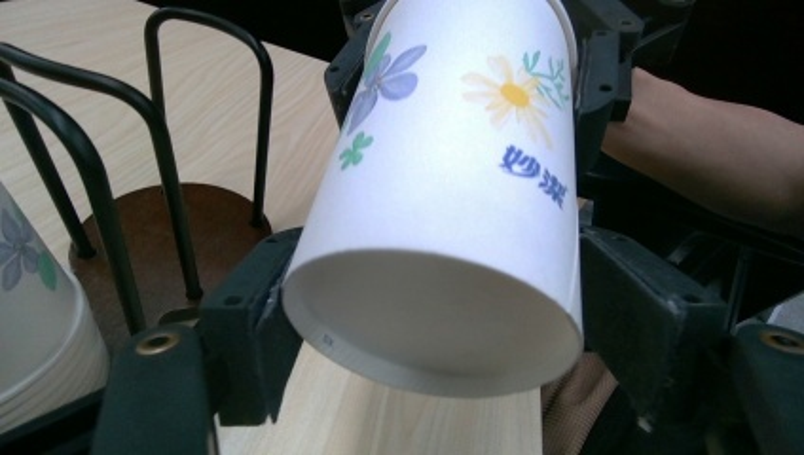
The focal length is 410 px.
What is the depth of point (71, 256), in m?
0.22
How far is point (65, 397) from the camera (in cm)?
14.7
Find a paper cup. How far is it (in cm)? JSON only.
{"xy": [431, 289], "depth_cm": 6.4}
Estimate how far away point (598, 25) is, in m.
0.13
